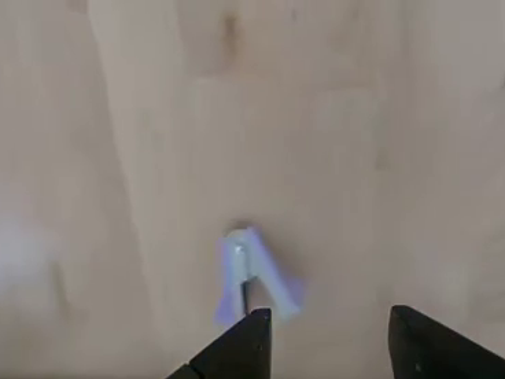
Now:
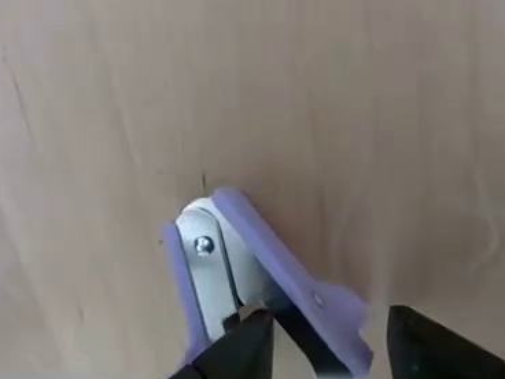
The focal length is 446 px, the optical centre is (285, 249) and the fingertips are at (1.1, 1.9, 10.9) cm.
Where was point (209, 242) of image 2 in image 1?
[240, 248]
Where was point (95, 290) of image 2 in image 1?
[175, 267]
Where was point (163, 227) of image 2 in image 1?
[216, 238]
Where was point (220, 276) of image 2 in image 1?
[244, 262]
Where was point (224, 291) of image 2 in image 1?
[243, 271]
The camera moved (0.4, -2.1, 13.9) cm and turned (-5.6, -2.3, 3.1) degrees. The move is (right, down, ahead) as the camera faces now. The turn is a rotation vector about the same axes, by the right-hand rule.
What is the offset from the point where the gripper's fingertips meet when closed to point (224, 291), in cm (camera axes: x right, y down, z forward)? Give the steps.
Match in image 1: (243, 271)
Lens distortion: small
With the camera's turn undone = (243, 271) rotated by (5.6, 2.3, -3.1) degrees = (261, 229)
Parallax in y = 229 − 291 = -62 px
Pixels from centre = 229 − 249 = -20 px
Depth = (focal length × move down − pixels from centre × move ahead) ÷ parallax = (446 × (-2.1) − (-20) × 13.9) ÷ (-62) = (-936.6 − (-278)) ÷ (-62) = -658.6 ÷ (-62) = 10.6 cm
Right of the camera = (x − centre x) × depth ÷ focal length = (224 − 285) × 10.6 ÷ 446 = -1.4 cm
Down from the camera = (y − centre y) × depth ÷ focal length = (291 − 249) × 10.6 ÷ 446 = 1.0 cm
Offset = (right, down, depth) − fingertips = (-1.4, 1.0, 10.6) − (1.1, 1.9, 10.9) = (-2.5, -0.9, -0.3) cm
Between the fingers? maybe
